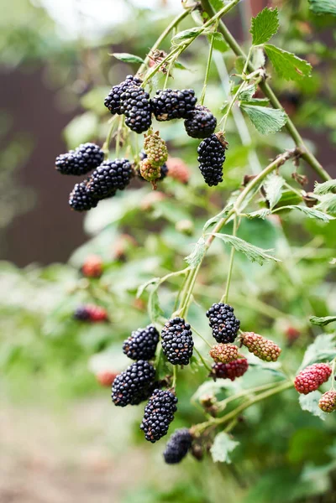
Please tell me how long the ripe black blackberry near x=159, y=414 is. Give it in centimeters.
2.7 centimeters.
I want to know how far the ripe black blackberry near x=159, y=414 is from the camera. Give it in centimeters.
38.4 centimeters.
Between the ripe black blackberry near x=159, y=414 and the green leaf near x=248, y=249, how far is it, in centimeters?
9.6 centimeters.
